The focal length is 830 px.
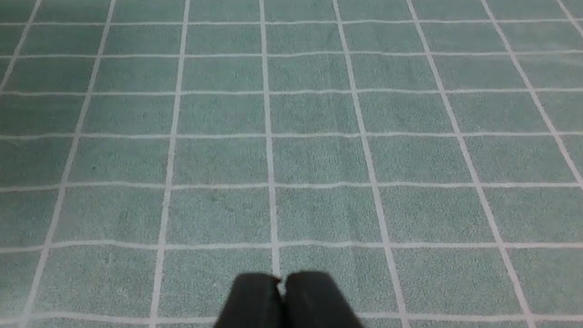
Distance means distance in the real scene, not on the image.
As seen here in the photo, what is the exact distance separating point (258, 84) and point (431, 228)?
5.50 inches

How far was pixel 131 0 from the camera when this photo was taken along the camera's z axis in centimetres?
53.8

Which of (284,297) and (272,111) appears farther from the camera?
(272,111)

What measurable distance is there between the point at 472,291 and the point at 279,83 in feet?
0.57

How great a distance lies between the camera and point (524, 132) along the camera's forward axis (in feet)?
1.41

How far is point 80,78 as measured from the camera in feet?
1.52

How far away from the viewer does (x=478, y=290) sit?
0.34 metres

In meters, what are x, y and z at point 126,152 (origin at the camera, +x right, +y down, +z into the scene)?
(-0.082, -0.006, 0.410)

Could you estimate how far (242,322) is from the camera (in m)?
0.10

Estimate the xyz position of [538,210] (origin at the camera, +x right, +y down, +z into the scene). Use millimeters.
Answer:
(112, 21, 383)

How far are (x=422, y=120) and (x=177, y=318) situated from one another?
0.18 m

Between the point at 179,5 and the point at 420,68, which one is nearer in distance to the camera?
the point at 420,68

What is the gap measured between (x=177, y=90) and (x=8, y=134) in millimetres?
92

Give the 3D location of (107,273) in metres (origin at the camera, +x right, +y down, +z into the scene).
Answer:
(-0.076, 0.045, 0.343)

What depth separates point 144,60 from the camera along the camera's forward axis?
47.9 cm

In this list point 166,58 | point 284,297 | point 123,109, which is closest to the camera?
point 284,297

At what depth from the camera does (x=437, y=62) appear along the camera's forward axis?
0.48 m

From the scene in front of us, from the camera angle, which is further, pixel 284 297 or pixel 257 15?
pixel 257 15

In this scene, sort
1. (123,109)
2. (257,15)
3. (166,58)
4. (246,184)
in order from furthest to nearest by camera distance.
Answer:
1. (257,15)
2. (166,58)
3. (123,109)
4. (246,184)

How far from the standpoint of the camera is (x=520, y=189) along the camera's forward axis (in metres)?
0.40

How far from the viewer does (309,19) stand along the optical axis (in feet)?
1.71

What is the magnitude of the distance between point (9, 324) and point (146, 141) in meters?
0.13

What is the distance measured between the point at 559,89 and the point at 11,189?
293 millimetres
